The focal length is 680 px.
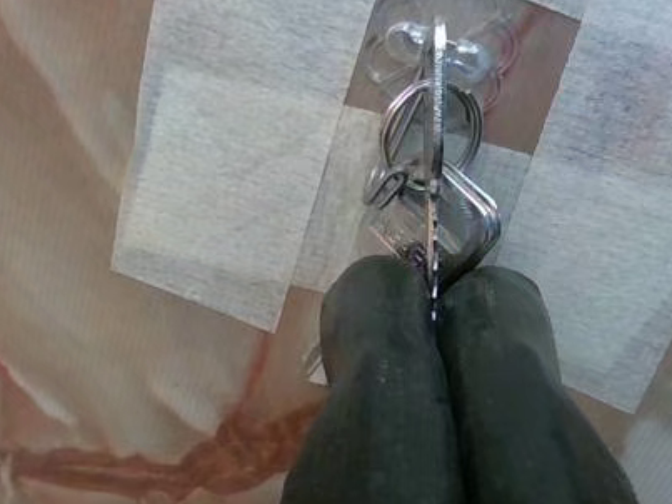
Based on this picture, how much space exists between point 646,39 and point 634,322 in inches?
1.81

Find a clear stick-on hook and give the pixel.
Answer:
(437,32)

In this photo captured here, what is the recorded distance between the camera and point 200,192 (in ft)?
0.385

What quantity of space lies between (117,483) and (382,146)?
94mm

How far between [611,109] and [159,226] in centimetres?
7.7

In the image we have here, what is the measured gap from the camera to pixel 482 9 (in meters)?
0.099

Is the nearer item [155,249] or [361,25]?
[361,25]

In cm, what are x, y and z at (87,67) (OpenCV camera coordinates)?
(-4.0, -3.0, 11.3)

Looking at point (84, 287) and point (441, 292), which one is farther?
point (84, 287)

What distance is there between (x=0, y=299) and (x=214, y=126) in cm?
5.8

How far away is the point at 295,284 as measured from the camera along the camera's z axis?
0.120 m

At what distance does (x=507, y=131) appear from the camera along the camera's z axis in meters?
0.104

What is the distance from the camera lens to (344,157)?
0.110 metres

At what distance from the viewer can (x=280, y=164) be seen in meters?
0.113

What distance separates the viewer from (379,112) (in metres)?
0.107

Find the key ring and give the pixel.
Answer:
(431, 127)

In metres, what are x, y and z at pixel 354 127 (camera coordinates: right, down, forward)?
(0.003, -0.020, 0.108)

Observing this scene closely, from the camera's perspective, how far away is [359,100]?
0.349 ft
